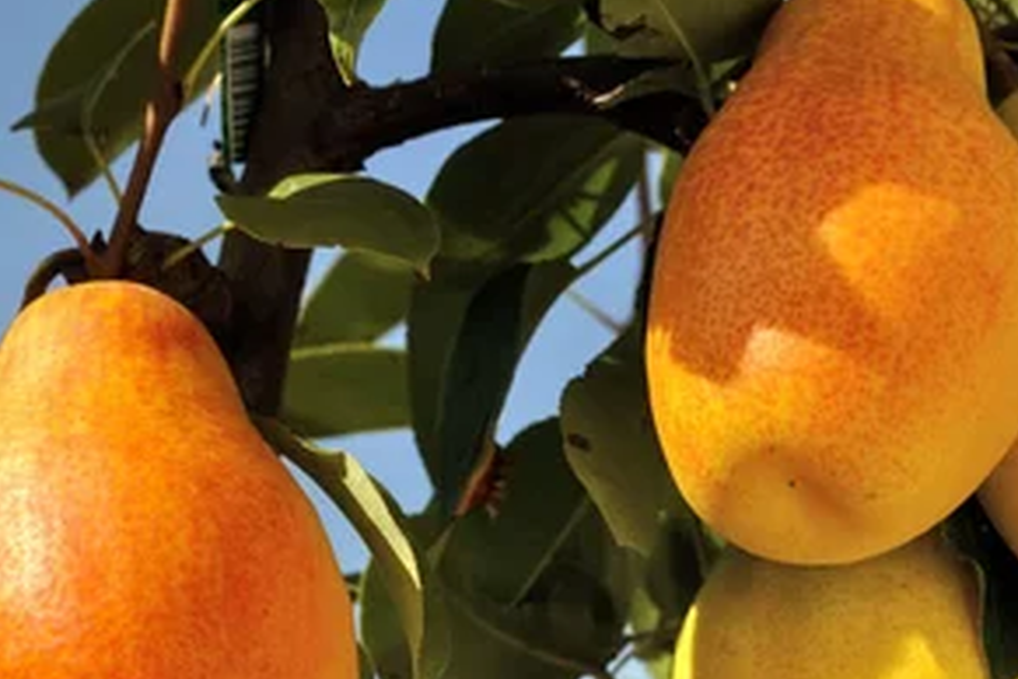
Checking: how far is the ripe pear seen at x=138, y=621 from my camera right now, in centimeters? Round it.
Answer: 51 centimeters
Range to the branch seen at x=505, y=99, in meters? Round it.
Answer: 0.61 meters
